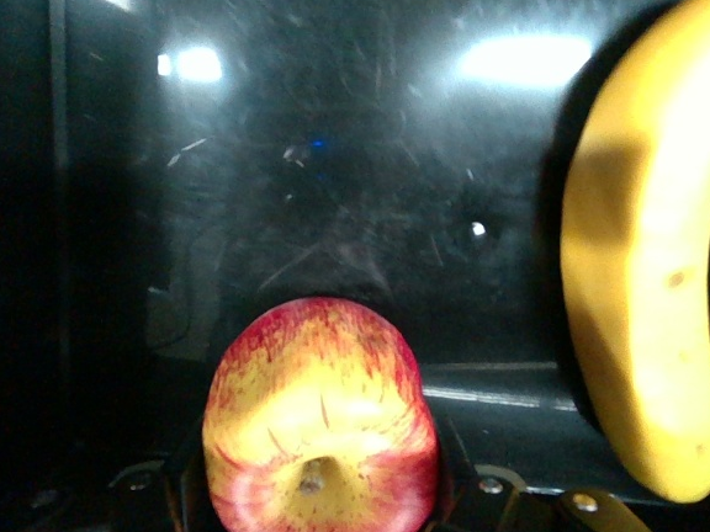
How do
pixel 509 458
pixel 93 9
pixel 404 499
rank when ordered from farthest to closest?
pixel 509 458, pixel 93 9, pixel 404 499

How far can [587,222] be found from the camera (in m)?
0.150

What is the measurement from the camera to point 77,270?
0.568 feet

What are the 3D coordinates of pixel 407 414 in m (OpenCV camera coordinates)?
(0.014, 0.038, 0.123)

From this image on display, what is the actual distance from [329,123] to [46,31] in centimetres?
9.3

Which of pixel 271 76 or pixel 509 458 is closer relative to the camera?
pixel 271 76

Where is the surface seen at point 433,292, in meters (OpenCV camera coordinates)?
(0.029, 0.010, 0.179)

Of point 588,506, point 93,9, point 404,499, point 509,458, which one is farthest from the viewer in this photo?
point 509,458

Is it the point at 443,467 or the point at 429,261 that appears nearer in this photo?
the point at 443,467

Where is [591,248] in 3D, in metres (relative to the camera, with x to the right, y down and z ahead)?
(0.074, -0.006, 0.149)

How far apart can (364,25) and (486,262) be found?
0.092 meters

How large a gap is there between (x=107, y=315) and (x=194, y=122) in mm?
79

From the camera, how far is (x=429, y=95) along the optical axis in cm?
16.0

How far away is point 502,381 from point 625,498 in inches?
3.30

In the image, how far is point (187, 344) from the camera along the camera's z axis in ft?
0.599

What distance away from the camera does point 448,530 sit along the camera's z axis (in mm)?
89

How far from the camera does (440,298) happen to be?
180 millimetres

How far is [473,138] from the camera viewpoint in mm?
164

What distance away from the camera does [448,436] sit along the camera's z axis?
13.9 cm

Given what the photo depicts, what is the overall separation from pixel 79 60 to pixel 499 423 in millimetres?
203

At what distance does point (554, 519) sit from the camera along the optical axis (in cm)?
10.0

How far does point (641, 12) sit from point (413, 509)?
0.555ft

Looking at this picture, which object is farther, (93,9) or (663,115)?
(93,9)
